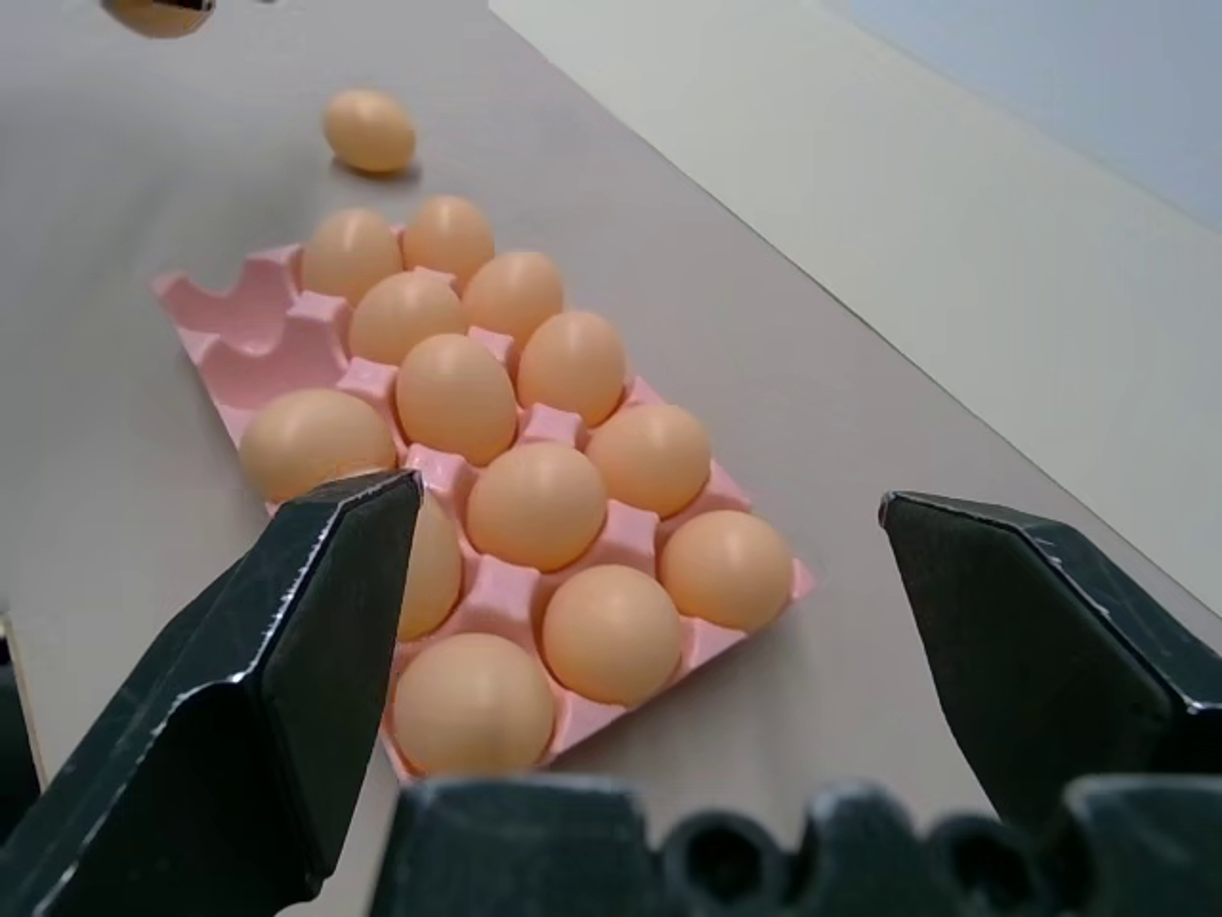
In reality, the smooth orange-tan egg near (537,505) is 1.6 in wide.
